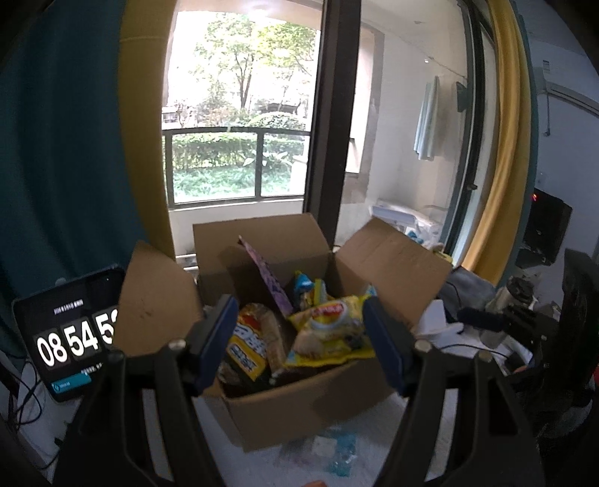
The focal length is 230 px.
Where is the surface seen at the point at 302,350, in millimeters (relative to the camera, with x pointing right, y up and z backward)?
(6, -129, -254)

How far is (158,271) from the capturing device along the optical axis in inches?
10.20

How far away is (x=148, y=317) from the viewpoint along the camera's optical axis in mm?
181

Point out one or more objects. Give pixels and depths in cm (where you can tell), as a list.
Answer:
- open cardboard box (300, 408): 20.8 cm
- purple packet (270, 277): 34.1 cm
- yellow label (249, 345): 28.2 cm
- tablet clock (67, 337)
- yellow Minion packet (330, 333): 25.9 cm

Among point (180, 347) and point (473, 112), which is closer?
point (180, 347)

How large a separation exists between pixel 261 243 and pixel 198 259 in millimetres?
123

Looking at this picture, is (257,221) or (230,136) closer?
(257,221)

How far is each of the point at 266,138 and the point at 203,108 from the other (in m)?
0.60

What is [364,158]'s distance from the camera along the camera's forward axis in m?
2.10

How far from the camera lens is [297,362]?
24.6cm

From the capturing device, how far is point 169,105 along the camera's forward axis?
126.9cm

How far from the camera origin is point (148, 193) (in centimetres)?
25.6

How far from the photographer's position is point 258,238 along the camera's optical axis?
437mm

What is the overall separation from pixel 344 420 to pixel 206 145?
184.2cm

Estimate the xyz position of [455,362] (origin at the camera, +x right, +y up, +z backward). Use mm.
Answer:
(61, -46, -64)

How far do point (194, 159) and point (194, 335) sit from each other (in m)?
1.82

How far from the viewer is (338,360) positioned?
23.8 centimetres

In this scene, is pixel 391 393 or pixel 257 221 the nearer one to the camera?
pixel 391 393
